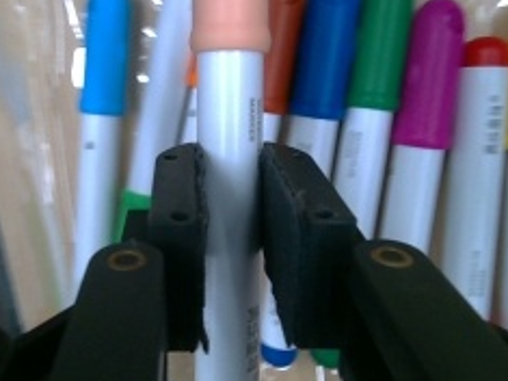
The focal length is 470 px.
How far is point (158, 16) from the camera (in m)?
0.16
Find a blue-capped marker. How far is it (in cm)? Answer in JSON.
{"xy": [102, 102], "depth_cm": 16.5}
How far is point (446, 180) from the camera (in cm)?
15.3
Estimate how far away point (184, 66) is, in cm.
16.1
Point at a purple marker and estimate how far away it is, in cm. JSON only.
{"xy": [424, 120], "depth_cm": 14.5}
